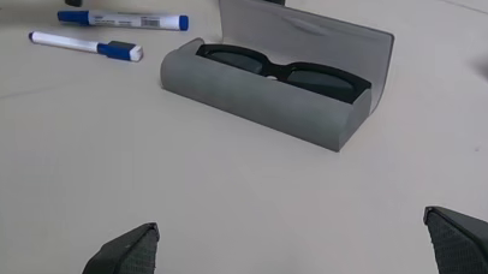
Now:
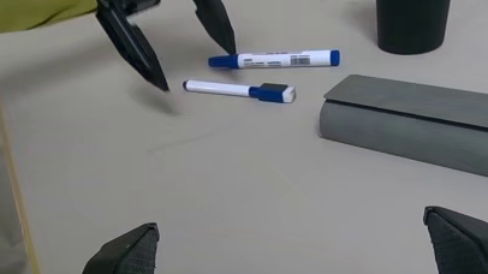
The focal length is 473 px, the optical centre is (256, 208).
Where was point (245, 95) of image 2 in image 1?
[93, 51]
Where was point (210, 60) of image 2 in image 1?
[60, 14]
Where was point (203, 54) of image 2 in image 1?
[53, 7]
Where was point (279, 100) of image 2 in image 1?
[126, 58]
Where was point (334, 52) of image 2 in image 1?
[183, 17]
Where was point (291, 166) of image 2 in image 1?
[133, 117]
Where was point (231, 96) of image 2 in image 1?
[79, 51]
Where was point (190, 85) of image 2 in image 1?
[37, 37]
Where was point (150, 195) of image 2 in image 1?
out of view
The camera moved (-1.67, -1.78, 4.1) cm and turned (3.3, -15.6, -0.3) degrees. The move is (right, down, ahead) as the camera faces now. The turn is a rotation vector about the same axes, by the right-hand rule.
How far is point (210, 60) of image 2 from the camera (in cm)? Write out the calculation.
In image 1: (60, 14)
Lens distortion: small
With the camera's turn undone = (60, 14) rotated by (-3.3, 15.6, 0.3) degrees = (202, 57)
Parallax in x = 202 - 210 = -8 px, too small to triangulate
Depth ≈ 46.9 cm
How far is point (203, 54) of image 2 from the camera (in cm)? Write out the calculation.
In image 1: (53, 7)
Lens distortion: small
With the camera's turn undone = (53, 7) rotated by (-3.3, 15.6, 0.3) degrees = (196, 51)
Parallax in x = 196 - 203 = -7 px, too small to triangulate
Depth ≈ 50.3 cm
